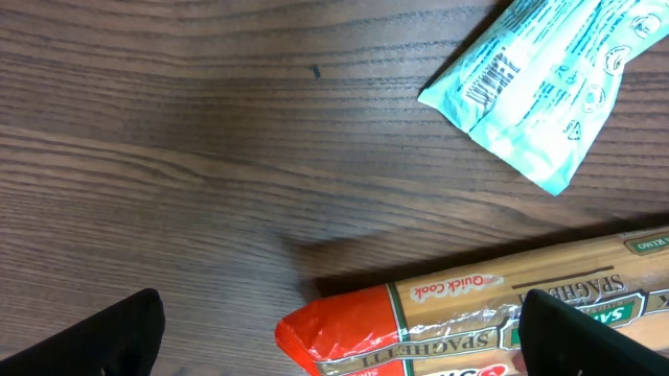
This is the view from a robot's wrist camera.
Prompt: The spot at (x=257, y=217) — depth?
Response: 8.2 inches.

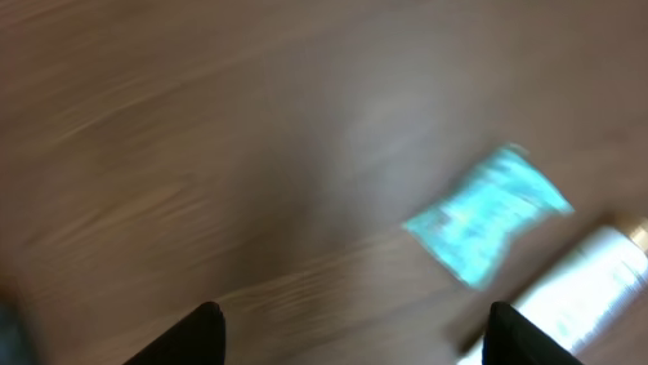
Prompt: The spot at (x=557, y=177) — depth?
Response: 15.9 inches.

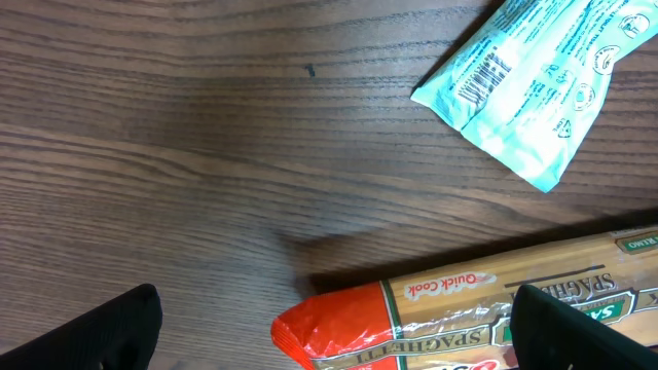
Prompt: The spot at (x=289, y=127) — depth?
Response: 7.6 inches.

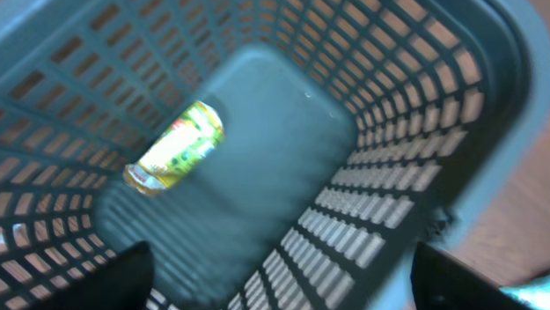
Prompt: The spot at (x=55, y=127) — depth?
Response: 9.6 inches.

